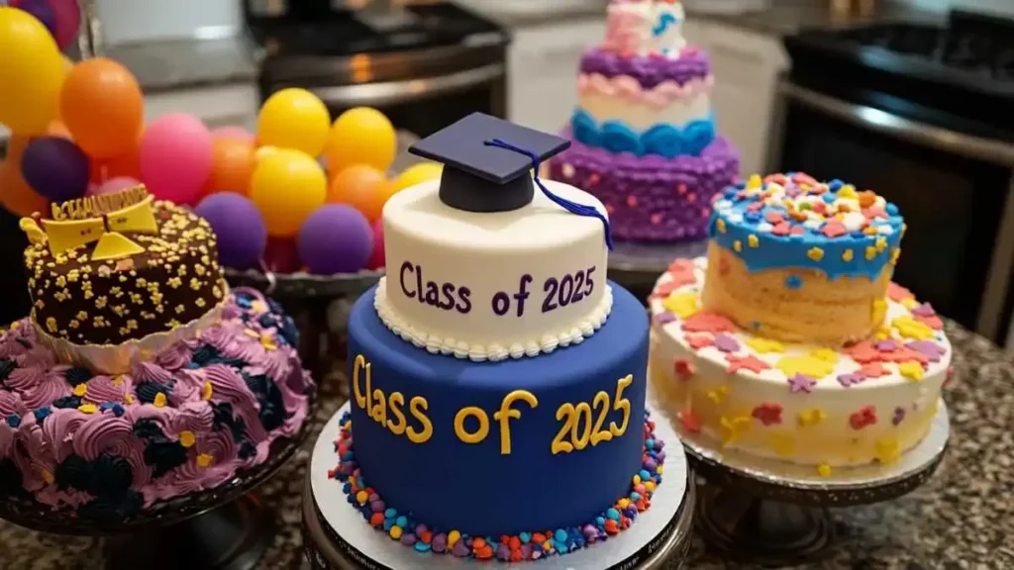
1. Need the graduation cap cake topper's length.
14.0 centimetres
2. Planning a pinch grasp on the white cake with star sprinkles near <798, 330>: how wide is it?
23.9 centimetres
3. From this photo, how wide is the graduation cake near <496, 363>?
20.2 centimetres
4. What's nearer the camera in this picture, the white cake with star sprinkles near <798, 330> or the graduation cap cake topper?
The graduation cap cake topper
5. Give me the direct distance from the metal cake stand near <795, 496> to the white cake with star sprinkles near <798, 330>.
14.0 centimetres
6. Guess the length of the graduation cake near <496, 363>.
30.4 centimetres
